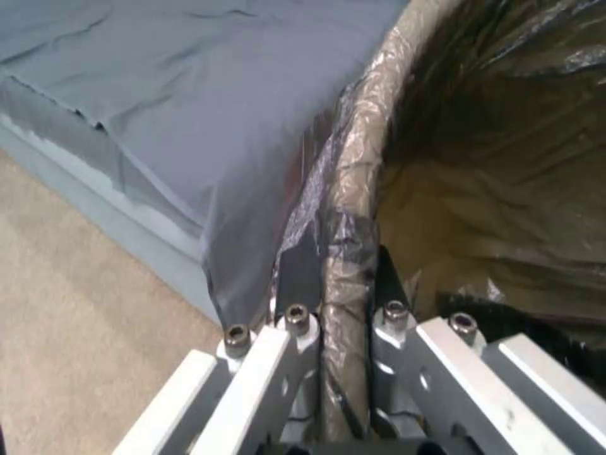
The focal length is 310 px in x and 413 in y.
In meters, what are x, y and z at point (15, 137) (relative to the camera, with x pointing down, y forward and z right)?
(-0.185, 0.787, -0.739)

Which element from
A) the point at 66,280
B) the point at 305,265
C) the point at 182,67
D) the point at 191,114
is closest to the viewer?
the point at 305,265

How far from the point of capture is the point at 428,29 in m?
0.136

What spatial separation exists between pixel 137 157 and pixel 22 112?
0.412 m

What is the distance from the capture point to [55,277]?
26.68 inches

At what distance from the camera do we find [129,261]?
2.324 feet

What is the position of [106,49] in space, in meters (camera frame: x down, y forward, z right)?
(-0.290, 0.644, -0.413)

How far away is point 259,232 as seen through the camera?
0.415m

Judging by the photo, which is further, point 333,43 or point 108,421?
point 333,43

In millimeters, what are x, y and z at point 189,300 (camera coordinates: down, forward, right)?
(102, 625, -228)

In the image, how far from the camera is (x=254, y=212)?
15.58 inches

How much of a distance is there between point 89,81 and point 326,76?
1.382ft

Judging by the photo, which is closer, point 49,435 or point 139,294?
point 49,435

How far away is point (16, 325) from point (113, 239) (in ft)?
0.705

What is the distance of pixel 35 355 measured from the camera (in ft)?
1.868

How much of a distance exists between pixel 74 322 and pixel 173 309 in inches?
7.59

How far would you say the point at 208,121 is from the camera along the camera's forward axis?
437mm

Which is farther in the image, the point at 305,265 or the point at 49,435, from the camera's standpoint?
the point at 49,435

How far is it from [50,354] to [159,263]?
0.748 ft

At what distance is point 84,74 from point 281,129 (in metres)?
0.419

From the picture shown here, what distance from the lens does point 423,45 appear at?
5.31 inches

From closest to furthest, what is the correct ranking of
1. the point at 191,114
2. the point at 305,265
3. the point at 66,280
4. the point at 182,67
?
the point at 305,265 → the point at 191,114 → the point at 182,67 → the point at 66,280

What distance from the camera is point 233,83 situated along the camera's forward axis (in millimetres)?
509
